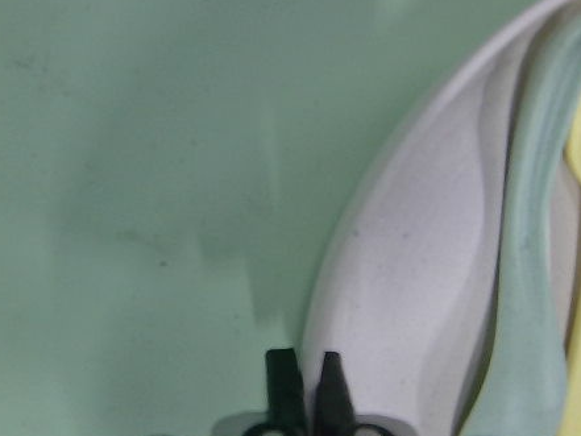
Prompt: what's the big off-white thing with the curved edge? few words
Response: a dish, maybe a bowl or plate

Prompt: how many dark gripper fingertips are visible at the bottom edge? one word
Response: Two

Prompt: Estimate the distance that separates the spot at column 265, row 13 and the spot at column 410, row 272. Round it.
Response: 3 inches

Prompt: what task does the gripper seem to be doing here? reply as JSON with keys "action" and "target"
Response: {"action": "grasping or lining up to grasp", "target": "rim of the curved off-white item"}

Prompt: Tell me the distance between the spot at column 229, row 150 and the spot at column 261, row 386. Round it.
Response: 3 inches

